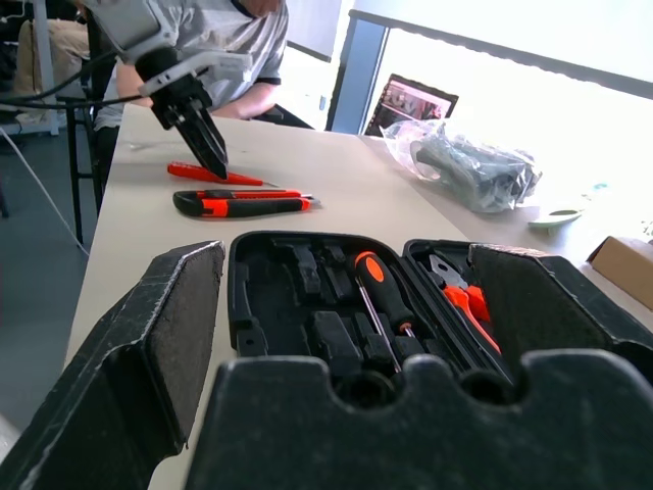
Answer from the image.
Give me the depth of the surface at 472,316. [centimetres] Approximately 29.7 cm.
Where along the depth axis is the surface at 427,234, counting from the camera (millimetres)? Approximately 485 mm.
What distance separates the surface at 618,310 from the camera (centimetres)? Approximately 6.2 cm.
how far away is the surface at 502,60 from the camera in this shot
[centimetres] Approximately 83.5 cm.
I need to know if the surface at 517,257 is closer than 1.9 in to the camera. No.
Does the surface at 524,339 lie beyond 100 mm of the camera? No.
